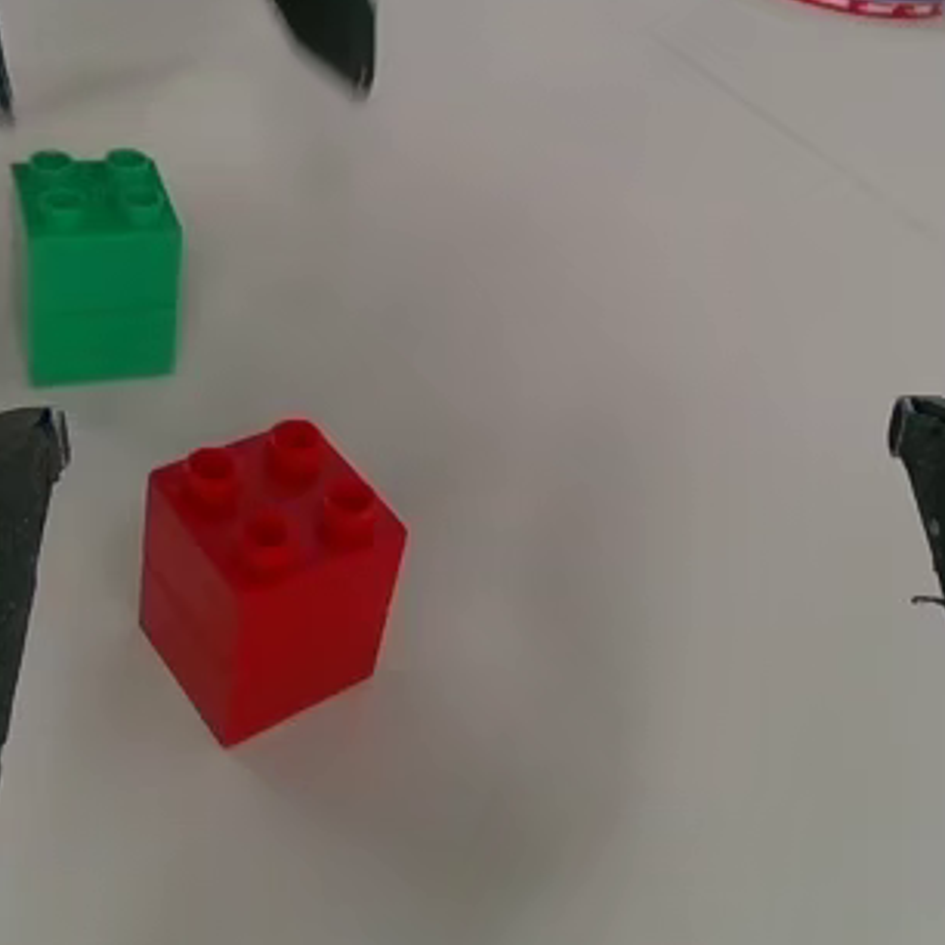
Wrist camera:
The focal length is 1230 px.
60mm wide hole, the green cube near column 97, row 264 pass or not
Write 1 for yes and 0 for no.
1
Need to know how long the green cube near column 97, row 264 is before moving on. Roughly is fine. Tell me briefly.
I make the green cube near column 97, row 264 about 47mm.
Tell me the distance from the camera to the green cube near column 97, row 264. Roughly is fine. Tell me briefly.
Approximately 245mm.
